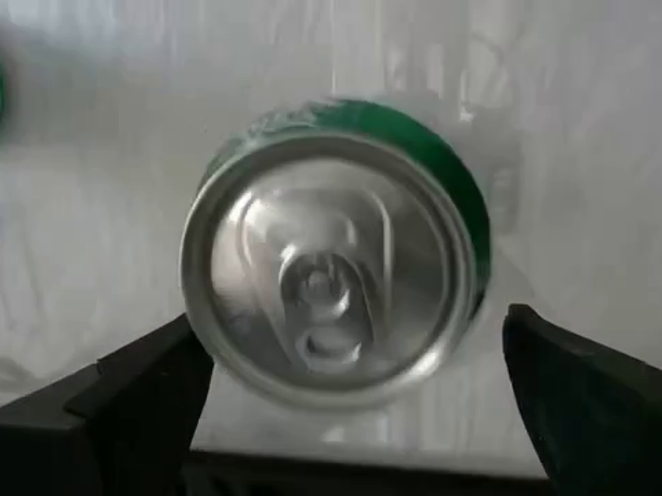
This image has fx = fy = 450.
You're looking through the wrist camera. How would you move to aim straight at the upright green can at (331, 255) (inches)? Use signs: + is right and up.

[-0.3, +1.1]

